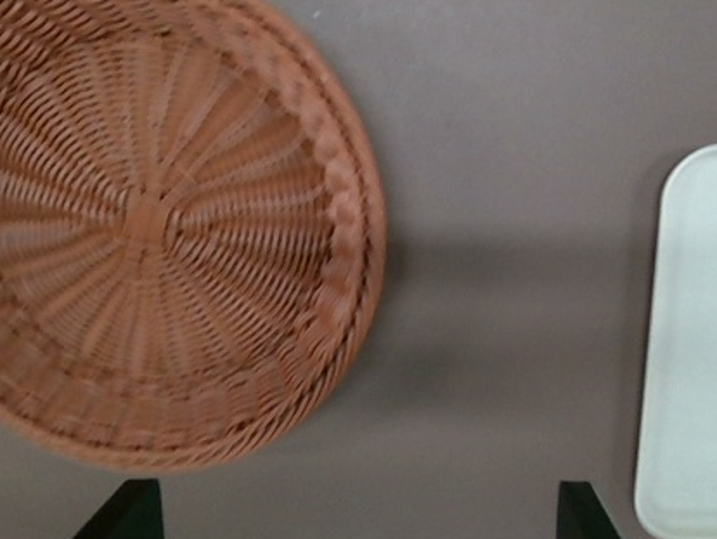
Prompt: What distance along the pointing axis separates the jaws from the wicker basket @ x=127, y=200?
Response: 10.2in

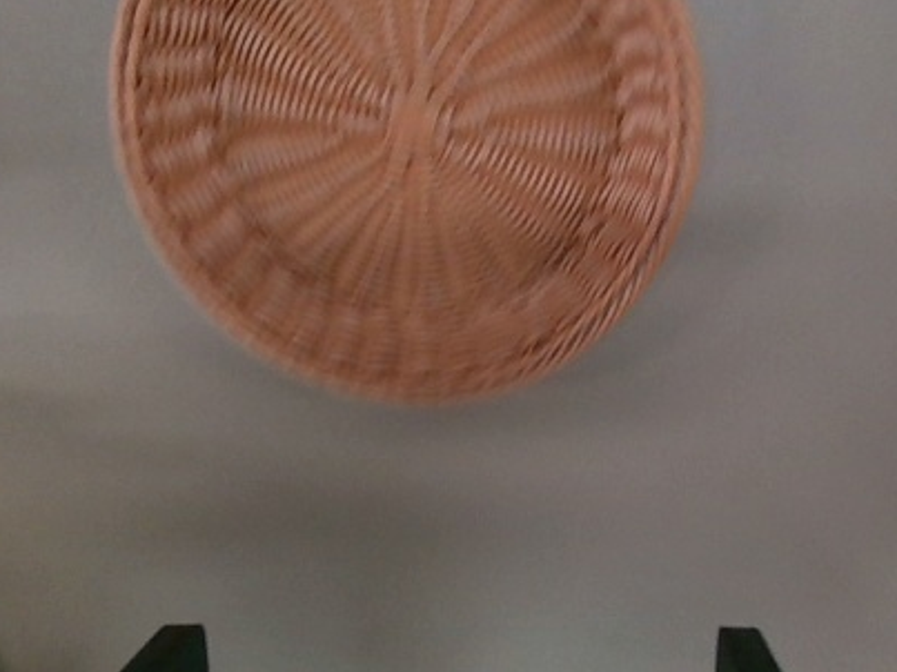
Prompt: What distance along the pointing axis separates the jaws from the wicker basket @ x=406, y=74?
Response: 12.8in

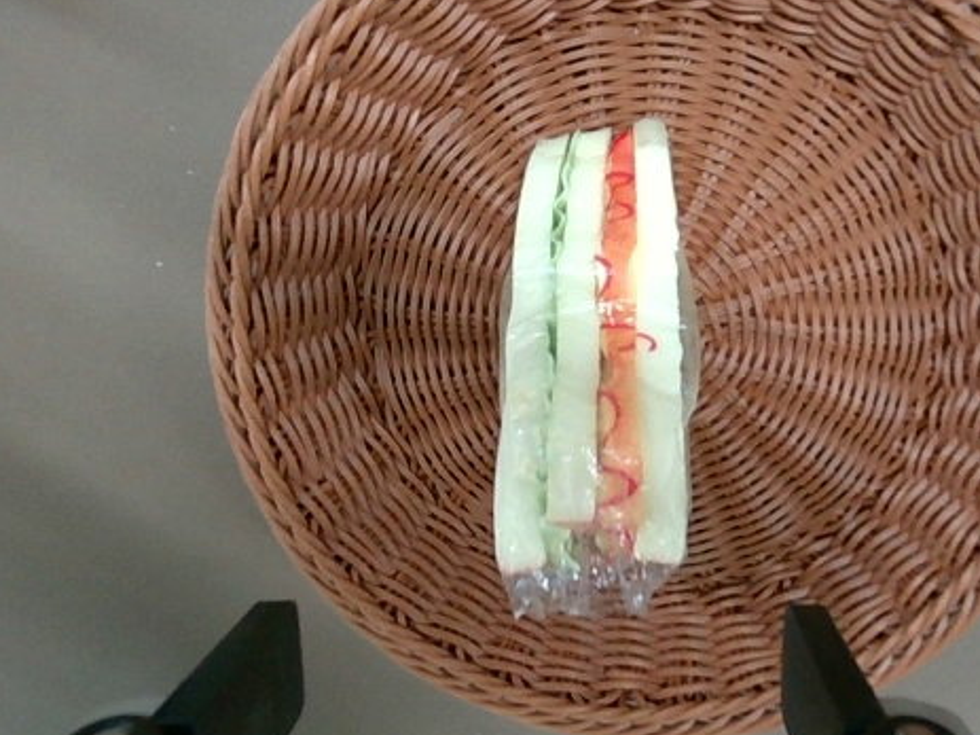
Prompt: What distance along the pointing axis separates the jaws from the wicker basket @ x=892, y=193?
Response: 5.6in

